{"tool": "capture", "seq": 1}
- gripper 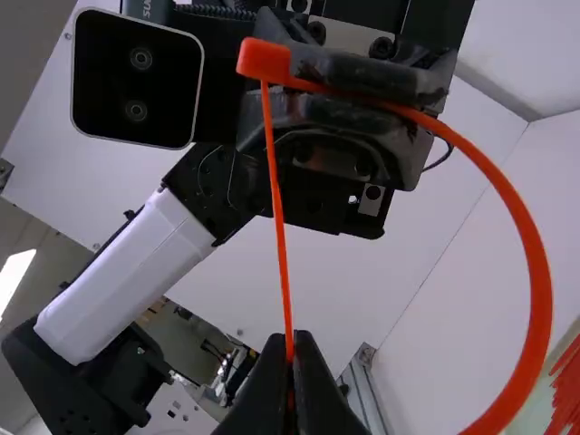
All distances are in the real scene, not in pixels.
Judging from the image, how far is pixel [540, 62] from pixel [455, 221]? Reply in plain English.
Somewhere around 33.4 centimeters.
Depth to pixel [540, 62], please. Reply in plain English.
It's 61.9 centimeters away.
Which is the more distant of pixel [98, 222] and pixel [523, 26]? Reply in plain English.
Probably pixel [98, 222].
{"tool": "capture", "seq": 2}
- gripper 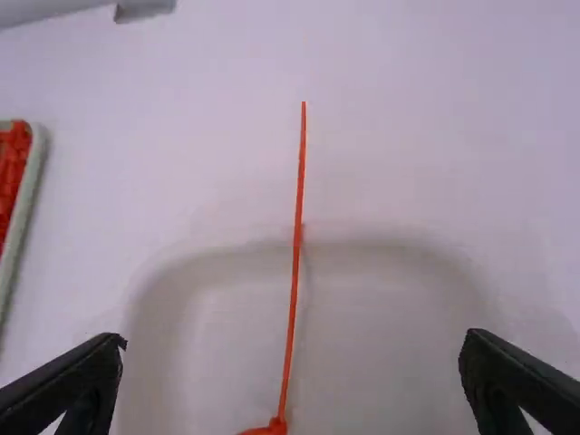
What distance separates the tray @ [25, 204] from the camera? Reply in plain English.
That's 27.2 centimeters.
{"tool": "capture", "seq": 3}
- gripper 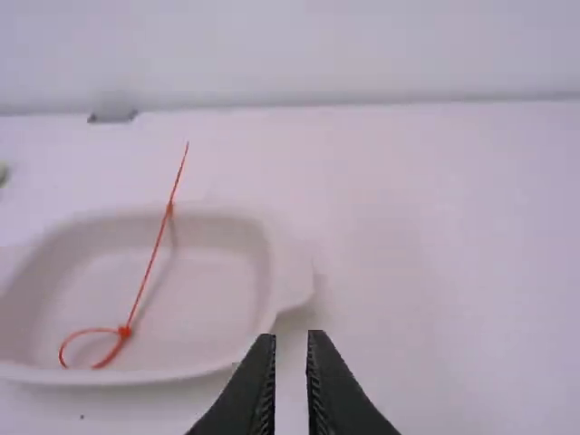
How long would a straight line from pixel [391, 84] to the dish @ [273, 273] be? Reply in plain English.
About 40.1 centimeters apart.
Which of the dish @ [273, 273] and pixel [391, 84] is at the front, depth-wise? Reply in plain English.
The dish @ [273, 273], by the look of it.
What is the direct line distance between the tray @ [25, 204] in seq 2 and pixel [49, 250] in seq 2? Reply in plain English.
I get 4.4 centimeters.
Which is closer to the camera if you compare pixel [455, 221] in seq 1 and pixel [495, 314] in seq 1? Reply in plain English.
Pixel [495, 314] in seq 1 is closest.
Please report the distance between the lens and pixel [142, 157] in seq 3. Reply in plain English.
Maybe 42.7 centimeters.
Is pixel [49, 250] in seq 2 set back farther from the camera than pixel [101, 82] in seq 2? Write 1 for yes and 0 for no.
0
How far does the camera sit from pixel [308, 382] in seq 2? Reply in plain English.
Estimated at 19.2 centimeters.
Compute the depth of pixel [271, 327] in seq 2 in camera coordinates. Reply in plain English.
Around 20.7 centimeters.
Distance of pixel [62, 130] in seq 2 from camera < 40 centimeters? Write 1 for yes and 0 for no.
1
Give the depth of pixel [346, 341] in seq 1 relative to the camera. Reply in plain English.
I'd estimate 83.0 centimeters.
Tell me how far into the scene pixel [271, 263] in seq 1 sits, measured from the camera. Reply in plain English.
Approximately 81.5 centimeters.
